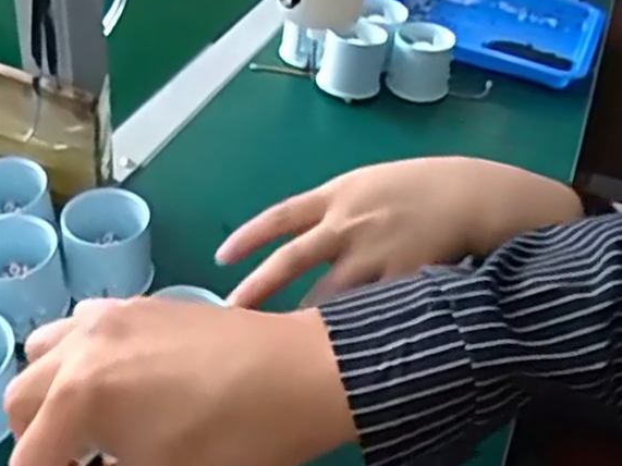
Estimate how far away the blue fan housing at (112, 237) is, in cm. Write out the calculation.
Endpoints: (106, 186), (106, 297)
Physical span ≈ 6.8 cm
Apparent span = 297 - 186 = 111 px
Focal length ≈ 820 px
Distance from the camera = focal length * physical span / apparent span = 820 * 6.8 / 111 = 50.2 cm
